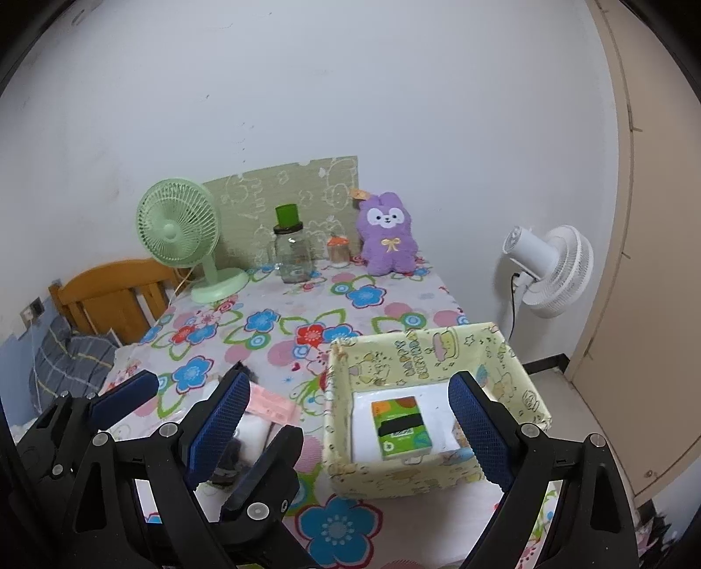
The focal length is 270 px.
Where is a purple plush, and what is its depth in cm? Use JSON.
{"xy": [383, 224], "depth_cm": 62.6}
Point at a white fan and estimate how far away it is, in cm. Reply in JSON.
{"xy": [556, 263], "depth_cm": 57.9}
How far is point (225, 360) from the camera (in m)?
0.430
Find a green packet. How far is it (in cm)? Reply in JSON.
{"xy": [402, 435], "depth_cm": 25.1}
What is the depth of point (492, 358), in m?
0.278
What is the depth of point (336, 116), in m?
0.578
